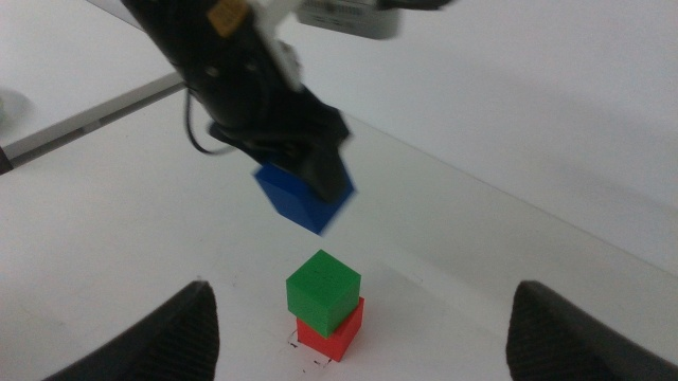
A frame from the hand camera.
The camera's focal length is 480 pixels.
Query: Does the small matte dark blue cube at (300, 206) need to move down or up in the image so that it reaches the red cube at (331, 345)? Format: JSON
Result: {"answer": "down"}
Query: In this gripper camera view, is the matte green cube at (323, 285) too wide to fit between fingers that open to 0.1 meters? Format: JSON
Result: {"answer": false}
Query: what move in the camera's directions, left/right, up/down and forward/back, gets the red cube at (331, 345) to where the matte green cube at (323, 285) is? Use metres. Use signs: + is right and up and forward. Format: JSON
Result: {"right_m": -0.006, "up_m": 0.067, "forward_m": -0.039}
